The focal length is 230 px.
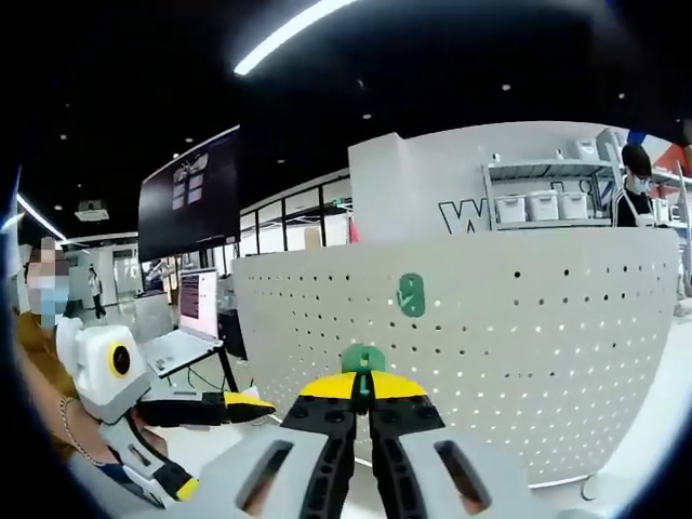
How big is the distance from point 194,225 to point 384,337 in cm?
63.8

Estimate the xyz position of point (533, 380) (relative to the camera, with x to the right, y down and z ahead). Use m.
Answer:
(0.177, 0.116, 0.159)

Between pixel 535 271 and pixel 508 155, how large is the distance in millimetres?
2709

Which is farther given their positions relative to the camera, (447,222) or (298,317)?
(447,222)

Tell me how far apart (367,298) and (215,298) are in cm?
60.4

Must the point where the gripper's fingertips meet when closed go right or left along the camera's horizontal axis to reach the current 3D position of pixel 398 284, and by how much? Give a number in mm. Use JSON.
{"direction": "right", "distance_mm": 30}

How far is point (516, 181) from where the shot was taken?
1.955 meters

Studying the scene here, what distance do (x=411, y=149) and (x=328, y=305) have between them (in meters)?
2.883

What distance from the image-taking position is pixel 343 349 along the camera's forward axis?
28.1cm

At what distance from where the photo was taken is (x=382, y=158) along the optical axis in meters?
2.676

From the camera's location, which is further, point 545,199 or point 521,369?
point 545,199

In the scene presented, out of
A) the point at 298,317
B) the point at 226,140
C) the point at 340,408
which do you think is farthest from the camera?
the point at 226,140

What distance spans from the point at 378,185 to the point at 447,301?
273.8 cm

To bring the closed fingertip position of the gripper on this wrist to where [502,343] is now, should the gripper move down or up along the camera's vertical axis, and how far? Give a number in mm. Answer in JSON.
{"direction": "down", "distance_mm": 19}

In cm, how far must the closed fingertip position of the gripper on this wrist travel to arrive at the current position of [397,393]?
4.4

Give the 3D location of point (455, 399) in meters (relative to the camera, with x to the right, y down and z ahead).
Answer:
(0.108, 0.149, 0.206)

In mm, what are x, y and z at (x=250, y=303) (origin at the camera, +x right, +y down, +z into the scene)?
(-203, 70, 391)

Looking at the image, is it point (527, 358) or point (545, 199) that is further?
point (545, 199)

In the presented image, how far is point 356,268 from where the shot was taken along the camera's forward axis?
0.843 feet

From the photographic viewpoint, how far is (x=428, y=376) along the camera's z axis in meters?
0.222

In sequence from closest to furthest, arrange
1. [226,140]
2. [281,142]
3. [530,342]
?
[530,342], [226,140], [281,142]

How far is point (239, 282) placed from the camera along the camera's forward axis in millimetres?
407

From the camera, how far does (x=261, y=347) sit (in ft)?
1.289

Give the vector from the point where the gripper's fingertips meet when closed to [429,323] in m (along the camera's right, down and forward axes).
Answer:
(0.060, 0.003, 0.090)

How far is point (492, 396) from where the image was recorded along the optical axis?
0.602 ft

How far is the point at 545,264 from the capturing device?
0.152m

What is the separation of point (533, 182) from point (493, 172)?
2.052 feet
